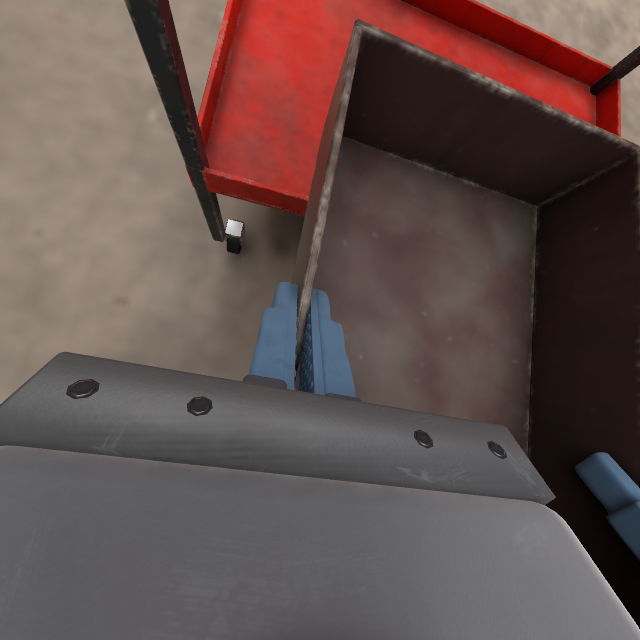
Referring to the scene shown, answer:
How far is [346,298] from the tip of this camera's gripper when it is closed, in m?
0.068

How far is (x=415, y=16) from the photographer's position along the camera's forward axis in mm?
559

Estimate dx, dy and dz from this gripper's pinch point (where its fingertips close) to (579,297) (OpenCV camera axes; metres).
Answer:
(0.211, -0.007, 0.063)

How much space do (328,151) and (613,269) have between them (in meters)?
0.215

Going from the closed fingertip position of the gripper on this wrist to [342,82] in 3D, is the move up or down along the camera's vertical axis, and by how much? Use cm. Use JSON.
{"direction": "up", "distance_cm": 11.9}

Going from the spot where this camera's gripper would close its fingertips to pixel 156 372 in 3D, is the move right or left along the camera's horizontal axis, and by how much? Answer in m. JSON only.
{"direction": "left", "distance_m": 0.023}

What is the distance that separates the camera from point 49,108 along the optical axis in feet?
2.207

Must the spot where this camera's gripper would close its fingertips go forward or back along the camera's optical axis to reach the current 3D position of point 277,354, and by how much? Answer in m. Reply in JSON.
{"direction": "back", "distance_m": 0.058}

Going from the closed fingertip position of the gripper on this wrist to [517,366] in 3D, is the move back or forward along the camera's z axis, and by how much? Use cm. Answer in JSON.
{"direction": "forward", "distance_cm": 8.7}

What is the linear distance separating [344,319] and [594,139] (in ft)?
0.704

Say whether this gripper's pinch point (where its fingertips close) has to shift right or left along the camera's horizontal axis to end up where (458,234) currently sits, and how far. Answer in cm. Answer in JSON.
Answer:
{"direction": "right", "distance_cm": 13.2}

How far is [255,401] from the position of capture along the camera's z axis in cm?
6.1

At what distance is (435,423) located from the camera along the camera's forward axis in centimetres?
7.1

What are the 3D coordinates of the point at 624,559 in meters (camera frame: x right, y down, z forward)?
(0.176, 0.138, 0.162)

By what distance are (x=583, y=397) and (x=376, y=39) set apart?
0.268 metres

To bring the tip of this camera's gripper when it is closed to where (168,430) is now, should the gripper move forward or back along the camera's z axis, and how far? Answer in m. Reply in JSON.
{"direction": "back", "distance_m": 0.102}

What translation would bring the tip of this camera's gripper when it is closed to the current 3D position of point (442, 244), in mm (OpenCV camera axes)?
(116, -55, 87)

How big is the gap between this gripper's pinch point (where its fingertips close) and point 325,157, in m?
0.082

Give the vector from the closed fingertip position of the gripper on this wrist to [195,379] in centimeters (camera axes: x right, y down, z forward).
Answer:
(-1.6, 2.3, -9.1)

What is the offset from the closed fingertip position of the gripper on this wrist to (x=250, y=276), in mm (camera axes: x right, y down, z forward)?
(-170, -104, 582)
